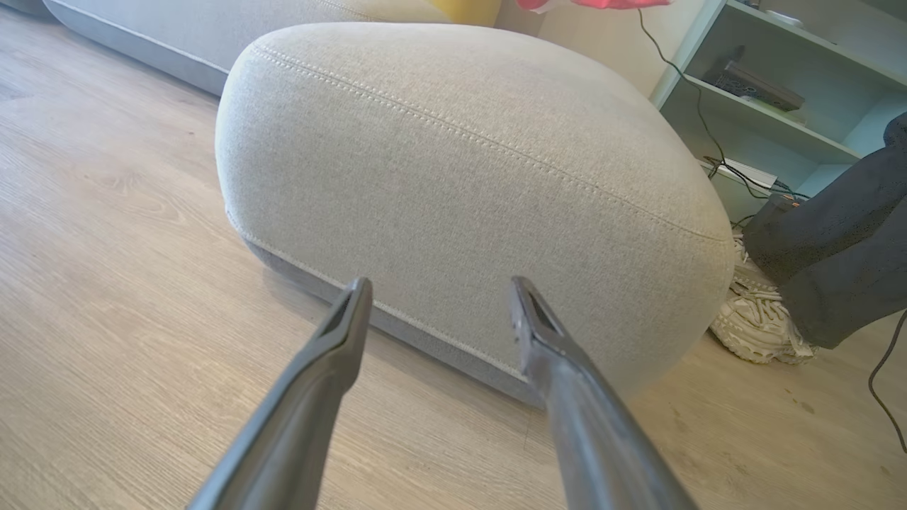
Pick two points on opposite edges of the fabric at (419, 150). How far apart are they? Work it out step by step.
Physical span ≈ 51.8 cm
Edge pixels: (239, 58), (719, 305)
Span in the image = sqrt((719 - 239)^2 + (305 - 58)^2) = 540 px
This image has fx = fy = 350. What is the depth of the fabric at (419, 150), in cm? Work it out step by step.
Distance = focal length * physical span / span in the image = 350 * 51.8 / 540 = 33.6 cm
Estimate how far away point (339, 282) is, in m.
0.420
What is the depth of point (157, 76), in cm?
94.6
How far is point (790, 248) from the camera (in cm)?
78.8
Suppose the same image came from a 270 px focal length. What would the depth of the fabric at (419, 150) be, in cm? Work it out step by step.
Distance = focal length * physical span / span in the image = 270 * 51.8 / 540 = 25.9 cm
